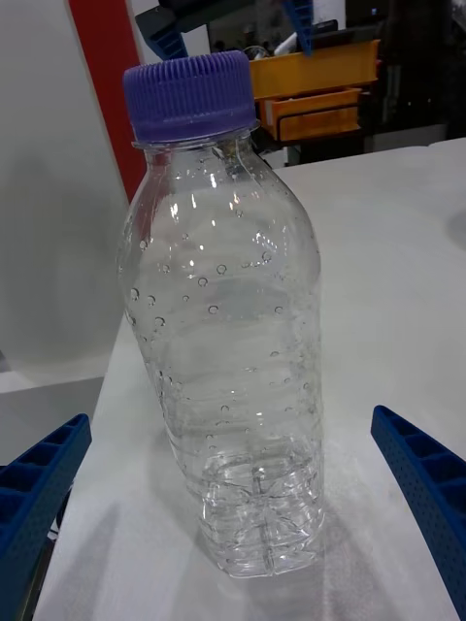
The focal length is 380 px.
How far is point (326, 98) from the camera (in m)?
1.153
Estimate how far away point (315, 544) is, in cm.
18.3
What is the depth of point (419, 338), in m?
0.307
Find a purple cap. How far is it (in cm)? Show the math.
Pixel: (190, 100)
Endpoints: (127, 107), (250, 89)
Span in pixels = √((250 - 127)² + (107 - 89)²) = 124 px
Physical span ≈ 2.9 cm
Distance from the camera = focal length · physical span / span in pixels = 380 · 2.9 / 124 = 8.9 cm
